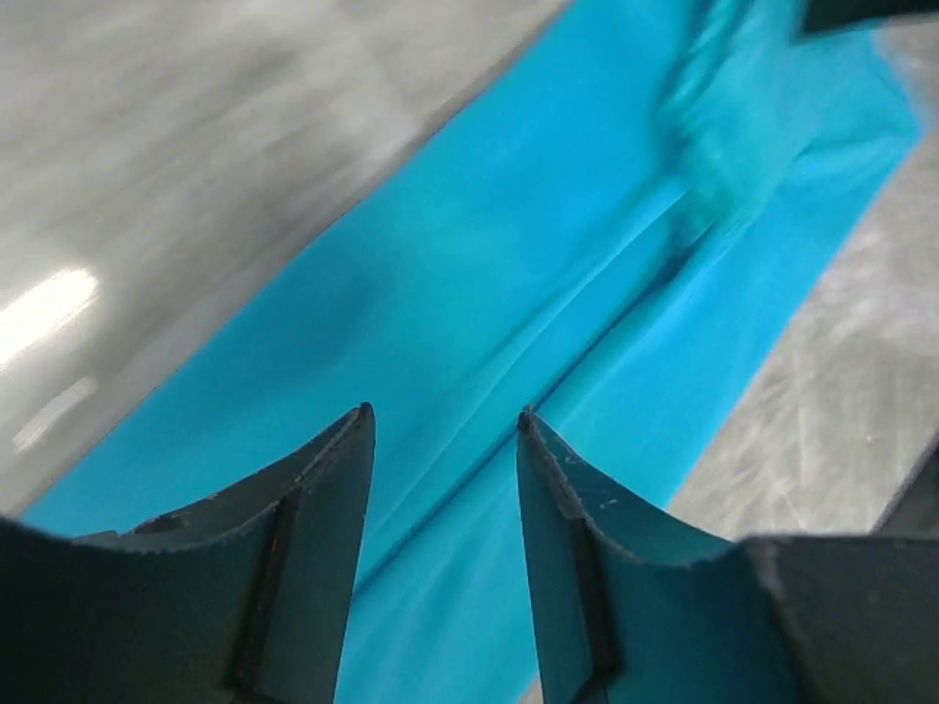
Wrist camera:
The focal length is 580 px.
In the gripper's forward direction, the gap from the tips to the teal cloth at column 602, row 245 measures 13.1 cm.
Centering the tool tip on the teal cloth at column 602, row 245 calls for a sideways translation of 6.8 cm to the right.
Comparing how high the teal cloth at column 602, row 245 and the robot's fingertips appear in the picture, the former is higher.
